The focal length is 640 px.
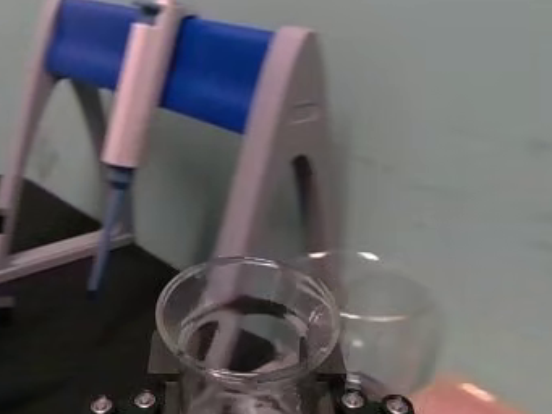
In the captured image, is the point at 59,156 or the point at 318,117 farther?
the point at 59,156

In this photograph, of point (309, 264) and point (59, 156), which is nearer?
point (309, 264)

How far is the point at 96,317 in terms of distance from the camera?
56.1cm

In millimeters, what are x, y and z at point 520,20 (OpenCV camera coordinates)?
(145, -112, 384)

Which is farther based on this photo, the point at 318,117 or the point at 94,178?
the point at 94,178

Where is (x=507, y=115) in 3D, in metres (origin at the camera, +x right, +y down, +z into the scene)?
(0.142, -0.057, 0.404)

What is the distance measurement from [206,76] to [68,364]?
250mm

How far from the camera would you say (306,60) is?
38.8cm

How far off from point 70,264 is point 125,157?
0.247 m

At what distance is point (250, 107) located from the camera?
1.335ft

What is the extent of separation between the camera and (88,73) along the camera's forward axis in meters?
0.515

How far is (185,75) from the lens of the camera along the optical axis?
0.441 m

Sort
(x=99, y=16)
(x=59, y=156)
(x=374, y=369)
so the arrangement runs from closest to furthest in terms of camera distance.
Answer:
(x=374, y=369)
(x=99, y=16)
(x=59, y=156)

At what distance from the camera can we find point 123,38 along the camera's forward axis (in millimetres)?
486

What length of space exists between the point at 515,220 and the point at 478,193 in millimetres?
28

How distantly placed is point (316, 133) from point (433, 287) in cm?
14.2

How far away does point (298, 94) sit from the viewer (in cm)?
39.2

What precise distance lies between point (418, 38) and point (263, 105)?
12.3 cm

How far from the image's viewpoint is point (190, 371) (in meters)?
0.145

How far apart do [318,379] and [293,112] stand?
0.264 metres

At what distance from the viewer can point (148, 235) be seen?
2.281ft

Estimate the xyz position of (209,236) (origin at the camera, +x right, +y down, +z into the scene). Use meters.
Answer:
(-0.066, 0.029, 0.627)

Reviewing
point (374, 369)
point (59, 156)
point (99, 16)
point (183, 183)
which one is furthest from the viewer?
point (59, 156)
